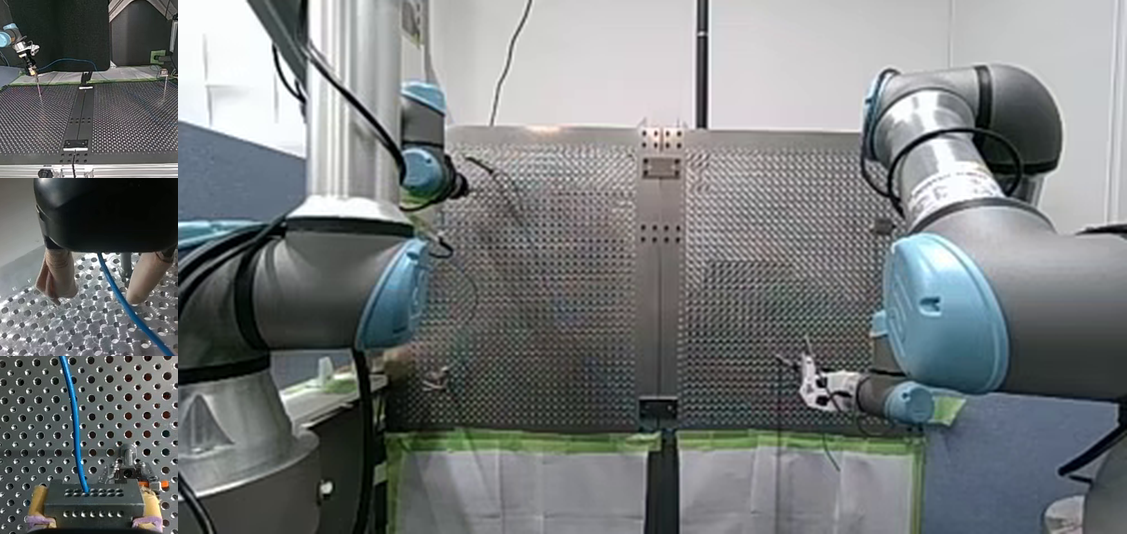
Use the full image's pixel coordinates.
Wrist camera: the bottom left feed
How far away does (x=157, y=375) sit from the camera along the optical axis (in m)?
0.292

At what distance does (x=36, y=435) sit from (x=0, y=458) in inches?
2.07

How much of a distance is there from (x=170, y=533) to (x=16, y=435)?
0.674ft

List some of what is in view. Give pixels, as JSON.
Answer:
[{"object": "cable", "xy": [74, 415]}]

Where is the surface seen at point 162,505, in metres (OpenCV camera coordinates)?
(0.083, 0.069, 0.315)

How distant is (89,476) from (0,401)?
0.430 ft

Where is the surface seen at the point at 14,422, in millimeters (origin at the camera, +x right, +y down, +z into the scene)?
(-84, -25, 319)

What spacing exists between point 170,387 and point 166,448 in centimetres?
6.3

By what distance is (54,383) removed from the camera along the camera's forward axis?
313 millimetres

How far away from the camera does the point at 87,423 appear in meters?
0.307

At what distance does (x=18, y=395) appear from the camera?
31.5 cm

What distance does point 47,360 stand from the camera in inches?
12.00

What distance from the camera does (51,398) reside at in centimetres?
31.0

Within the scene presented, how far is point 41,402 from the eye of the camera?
1.043 ft

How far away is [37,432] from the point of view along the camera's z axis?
1.039ft
